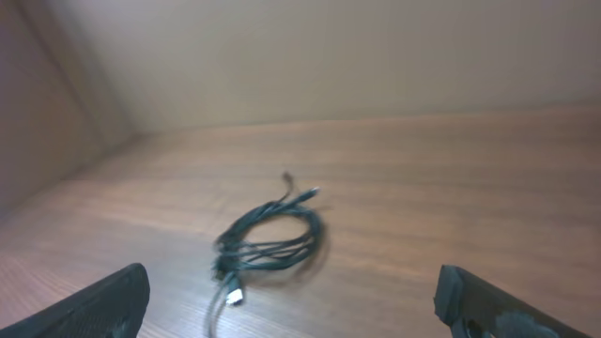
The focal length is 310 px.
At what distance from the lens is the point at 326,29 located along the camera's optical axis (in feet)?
1.917

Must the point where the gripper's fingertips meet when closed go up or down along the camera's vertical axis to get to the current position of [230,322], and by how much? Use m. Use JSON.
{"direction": "down", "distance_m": 0.116}

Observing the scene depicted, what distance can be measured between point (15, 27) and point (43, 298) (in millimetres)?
758

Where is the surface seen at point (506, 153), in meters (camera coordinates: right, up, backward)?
(0.283, 0.020, -0.408)

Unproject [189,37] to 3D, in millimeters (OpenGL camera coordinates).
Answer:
(-262, 318, -733)

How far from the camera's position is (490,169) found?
1.275 feet

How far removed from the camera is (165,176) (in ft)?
2.144

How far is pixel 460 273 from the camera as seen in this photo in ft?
0.278

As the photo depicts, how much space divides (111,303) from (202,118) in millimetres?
850

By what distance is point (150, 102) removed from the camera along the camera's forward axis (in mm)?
934

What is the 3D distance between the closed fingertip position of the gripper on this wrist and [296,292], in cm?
23.0

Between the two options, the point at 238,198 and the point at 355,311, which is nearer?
the point at 355,311

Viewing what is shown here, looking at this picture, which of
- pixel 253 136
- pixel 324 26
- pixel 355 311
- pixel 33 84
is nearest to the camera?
pixel 355 311

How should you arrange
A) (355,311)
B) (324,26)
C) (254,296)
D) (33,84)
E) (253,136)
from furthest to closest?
(33,84), (253,136), (324,26), (254,296), (355,311)

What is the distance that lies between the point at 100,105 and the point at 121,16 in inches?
11.78

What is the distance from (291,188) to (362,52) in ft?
0.993

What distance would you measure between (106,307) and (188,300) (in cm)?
29.5

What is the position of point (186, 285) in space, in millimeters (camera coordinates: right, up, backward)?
(-130, -138, -355)

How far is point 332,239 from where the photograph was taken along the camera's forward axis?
0.357 m

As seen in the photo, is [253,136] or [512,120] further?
[253,136]

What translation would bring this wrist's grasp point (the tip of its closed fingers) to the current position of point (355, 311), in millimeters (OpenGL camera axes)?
(52, -94, -178)

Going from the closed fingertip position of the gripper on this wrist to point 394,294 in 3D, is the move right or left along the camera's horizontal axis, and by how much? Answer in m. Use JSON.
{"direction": "right", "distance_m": 0.089}

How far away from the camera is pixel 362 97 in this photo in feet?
2.057

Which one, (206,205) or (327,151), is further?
(327,151)

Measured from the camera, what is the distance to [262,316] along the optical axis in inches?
11.50

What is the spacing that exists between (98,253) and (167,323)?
0.743 feet

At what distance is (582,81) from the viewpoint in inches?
18.00
